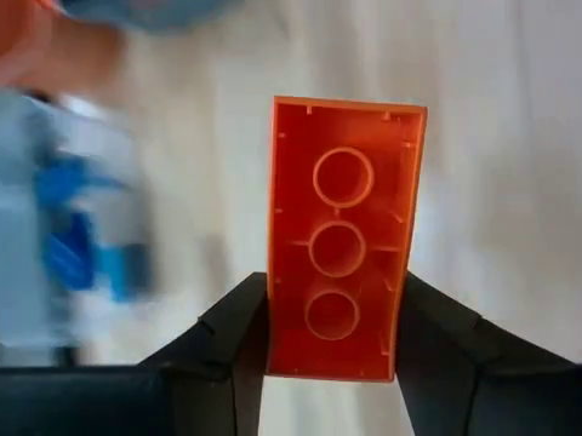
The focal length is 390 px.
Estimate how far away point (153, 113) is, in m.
0.353
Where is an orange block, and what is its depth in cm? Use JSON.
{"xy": [347, 143], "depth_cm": 8.4}
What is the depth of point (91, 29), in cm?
35.2
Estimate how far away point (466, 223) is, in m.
0.233
